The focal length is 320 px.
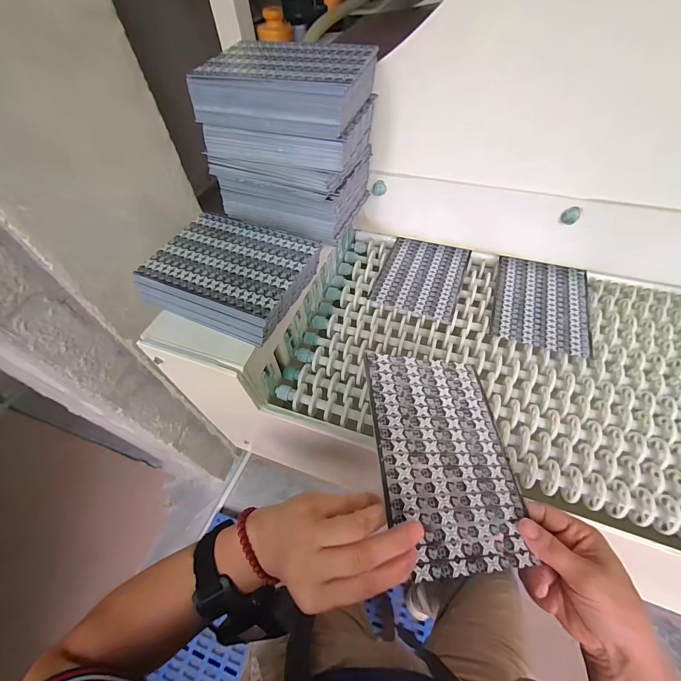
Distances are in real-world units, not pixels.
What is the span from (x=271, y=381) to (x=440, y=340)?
275 millimetres

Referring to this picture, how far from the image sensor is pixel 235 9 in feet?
1.605

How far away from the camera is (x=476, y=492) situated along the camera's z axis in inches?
11.41

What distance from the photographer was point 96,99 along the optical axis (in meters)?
0.513

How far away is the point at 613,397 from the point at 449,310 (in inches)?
9.89

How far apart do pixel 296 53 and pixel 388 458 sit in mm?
494

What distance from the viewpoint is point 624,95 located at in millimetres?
497

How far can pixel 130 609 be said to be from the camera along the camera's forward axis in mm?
279

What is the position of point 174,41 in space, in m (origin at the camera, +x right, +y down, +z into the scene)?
(-0.316, -0.569, 0.615)

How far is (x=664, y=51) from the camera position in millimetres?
451

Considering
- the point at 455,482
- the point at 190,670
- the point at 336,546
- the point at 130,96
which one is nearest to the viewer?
the point at 336,546

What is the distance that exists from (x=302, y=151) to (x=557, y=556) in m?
0.492

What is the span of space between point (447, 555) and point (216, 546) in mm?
197

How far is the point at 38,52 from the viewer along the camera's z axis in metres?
0.441

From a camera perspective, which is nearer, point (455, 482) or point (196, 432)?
point (455, 482)

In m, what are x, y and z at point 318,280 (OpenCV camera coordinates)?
(-0.037, -0.100, 0.545)

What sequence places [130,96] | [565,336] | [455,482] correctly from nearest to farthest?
1. [455,482]
2. [565,336]
3. [130,96]

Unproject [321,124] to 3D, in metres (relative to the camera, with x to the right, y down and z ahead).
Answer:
(-0.022, -0.249, 0.372)

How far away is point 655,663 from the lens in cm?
23.9

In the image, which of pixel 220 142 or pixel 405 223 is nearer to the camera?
pixel 220 142

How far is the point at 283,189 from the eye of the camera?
1.515 feet

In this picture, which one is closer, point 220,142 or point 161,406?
point 220,142

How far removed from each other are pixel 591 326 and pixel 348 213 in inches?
16.55
